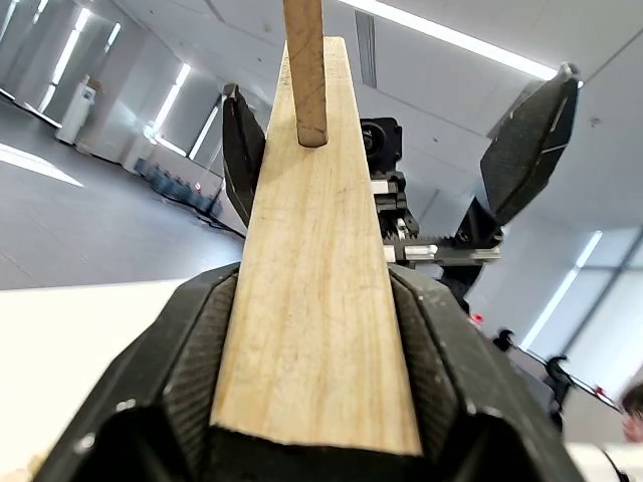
**Question:** Give the depth of the surface at (311, 314) relative to the camera. Answer in cm.
**Answer:** 7.3cm.

**Question:** From where this photo was taken, how far away is the spot at pixel (304, 69)? Answer in cm.
**Answer:** 10.0cm.

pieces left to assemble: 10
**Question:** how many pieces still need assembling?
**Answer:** 10 pieces

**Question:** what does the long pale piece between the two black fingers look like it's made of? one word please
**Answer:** wood

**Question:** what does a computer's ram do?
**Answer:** holds data currently in use

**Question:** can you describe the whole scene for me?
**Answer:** a pale wooden piece sits between two black gripper fingers, with a narrower wooden stick at its far end. behind it there's another black robot gripper, in a big bright room with a white ceiling and a grey floor. part of a person's head is just visible at the right edge.

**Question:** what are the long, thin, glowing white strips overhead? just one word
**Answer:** lights

